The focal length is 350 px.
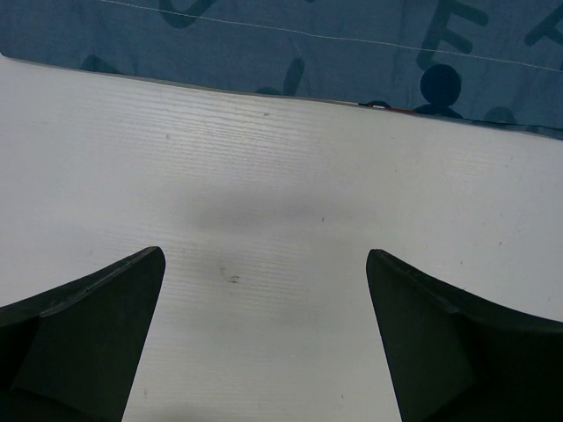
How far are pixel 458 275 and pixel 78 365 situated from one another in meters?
0.29

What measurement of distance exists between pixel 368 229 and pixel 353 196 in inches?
1.20

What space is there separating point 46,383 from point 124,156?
201 millimetres

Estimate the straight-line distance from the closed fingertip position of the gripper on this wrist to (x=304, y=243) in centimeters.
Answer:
12.7

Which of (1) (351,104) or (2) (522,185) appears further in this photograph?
(2) (522,185)

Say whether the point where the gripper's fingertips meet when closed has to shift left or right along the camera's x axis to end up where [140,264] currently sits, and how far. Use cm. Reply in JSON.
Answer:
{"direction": "left", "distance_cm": 4.5}

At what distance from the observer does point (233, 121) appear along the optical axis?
0.26 metres

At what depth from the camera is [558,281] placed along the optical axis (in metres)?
0.31

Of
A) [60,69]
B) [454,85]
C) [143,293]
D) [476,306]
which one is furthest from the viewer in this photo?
[454,85]

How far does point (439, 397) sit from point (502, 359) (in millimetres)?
30

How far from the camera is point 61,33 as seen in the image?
232 millimetres

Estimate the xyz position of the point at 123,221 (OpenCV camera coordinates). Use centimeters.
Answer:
(-11.5, 0.3, 25.4)

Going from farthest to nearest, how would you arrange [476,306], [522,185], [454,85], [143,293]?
1. [522,185]
2. [454,85]
3. [143,293]
4. [476,306]

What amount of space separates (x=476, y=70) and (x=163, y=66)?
24.2 centimetres

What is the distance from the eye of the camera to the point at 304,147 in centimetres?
26.4

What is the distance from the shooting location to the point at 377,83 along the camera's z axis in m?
0.26

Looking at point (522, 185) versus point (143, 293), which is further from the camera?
point (522, 185)

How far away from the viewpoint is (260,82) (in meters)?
0.25

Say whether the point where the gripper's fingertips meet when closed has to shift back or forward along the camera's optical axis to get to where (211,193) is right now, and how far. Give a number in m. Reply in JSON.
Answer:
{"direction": "forward", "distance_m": 0.110}

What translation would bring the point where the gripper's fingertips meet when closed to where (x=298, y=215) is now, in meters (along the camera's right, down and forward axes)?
(0.022, -0.017, 0.121)

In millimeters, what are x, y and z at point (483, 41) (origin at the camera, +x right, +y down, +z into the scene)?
(162, -138, 269)

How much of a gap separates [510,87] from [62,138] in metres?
0.35

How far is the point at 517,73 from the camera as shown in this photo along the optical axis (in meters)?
0.28

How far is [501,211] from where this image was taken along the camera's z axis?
0.29 m

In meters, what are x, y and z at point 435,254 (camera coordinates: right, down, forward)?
(0.133, 0.032, 0.290)

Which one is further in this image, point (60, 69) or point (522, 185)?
point (522, 185)

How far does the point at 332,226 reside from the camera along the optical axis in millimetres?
275
